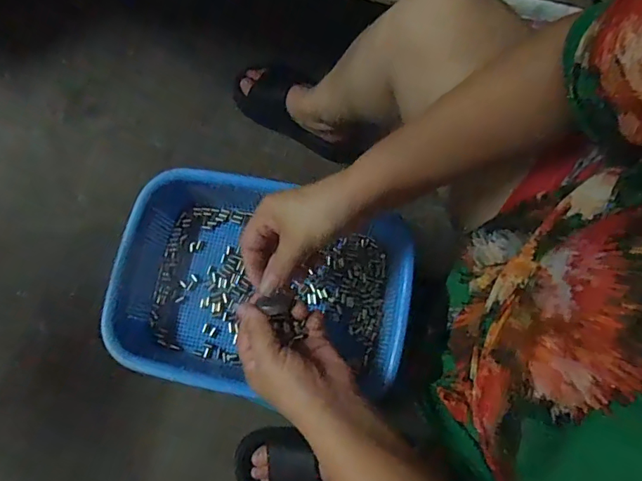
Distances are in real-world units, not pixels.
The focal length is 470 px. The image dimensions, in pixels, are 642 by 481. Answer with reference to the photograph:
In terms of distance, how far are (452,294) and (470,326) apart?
4.8cm

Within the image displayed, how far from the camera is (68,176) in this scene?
0.899 m

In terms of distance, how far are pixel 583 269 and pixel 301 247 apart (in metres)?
0.203

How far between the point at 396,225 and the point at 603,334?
0.265 meters

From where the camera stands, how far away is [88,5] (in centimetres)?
77.2

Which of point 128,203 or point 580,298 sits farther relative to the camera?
point 128,203

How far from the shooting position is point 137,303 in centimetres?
51.5

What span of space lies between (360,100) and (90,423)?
712 mm

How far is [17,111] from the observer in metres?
0.861

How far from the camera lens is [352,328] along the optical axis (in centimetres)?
50.7

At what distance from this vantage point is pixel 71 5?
778mm

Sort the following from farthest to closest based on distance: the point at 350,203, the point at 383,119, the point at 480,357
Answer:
the point at 383,119 → the point at 480,357 → the point at 350,203

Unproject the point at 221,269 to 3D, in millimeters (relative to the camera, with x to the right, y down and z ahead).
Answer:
(-111, 33, 522)

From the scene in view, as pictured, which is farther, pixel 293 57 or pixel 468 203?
pixel 293 57

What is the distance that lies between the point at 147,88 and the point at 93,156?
17.4 cm

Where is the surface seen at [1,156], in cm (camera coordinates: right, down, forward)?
(-60.1, -15.7, 87.3)

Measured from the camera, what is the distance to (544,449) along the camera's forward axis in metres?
0.310

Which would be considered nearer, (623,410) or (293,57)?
(623,410)

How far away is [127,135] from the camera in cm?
89.8

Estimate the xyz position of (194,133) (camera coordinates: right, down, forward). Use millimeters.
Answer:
(-245, -208, 902)

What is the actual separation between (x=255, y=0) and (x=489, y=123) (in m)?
0.507

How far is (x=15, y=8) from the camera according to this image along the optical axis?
0.774 metres

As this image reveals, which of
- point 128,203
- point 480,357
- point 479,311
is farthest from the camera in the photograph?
point 128,203
